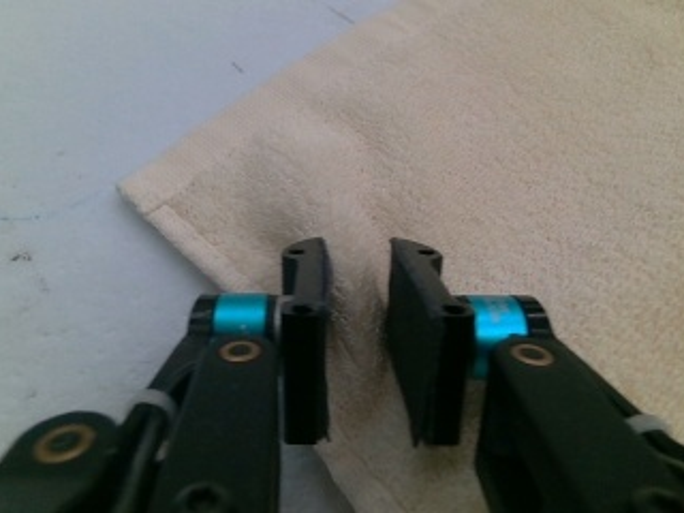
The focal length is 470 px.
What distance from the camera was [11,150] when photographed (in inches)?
4.95

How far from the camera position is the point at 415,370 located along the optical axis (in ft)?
0.270

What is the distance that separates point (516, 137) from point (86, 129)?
123 millimetres

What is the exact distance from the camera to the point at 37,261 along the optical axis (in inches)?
4.41

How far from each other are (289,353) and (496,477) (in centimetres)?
3.7

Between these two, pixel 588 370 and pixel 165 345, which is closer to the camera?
pixel 588 370

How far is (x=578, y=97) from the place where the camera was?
5.66 inches

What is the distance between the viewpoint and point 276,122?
0.123 metres

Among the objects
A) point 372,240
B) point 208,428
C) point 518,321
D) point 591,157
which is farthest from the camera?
point 591,157

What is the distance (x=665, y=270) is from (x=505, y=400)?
6.3 cm

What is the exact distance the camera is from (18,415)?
3.80 inches

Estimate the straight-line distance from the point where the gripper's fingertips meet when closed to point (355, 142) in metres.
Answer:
0.039

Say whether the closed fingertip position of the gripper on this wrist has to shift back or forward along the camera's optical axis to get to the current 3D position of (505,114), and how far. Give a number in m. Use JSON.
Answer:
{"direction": "forward", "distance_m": 0.023}

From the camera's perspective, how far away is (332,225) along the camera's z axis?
0.330ft

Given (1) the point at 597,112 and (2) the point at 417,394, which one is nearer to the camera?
(2) the point at 417,394

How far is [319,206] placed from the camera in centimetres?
10.2

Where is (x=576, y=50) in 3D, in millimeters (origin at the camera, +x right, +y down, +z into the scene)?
(77, -68, 158)

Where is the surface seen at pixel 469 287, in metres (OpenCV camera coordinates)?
(0.027, 0.007, 0.101)

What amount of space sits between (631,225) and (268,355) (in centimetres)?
9.4

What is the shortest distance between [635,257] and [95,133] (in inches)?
5.68

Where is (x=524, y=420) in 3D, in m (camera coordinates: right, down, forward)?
(0.024, 0.021, 0.062)

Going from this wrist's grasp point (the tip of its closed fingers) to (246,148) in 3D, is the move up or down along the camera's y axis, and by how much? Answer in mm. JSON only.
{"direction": "up", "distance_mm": 35}

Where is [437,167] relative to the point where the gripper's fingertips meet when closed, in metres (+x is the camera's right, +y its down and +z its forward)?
(0.022, -0.030, 0.007)

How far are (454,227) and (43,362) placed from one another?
0.327 ft

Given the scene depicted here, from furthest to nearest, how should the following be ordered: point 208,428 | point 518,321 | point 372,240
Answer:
point 372,240, point 518,321, point 208,428

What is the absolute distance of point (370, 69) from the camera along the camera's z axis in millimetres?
143
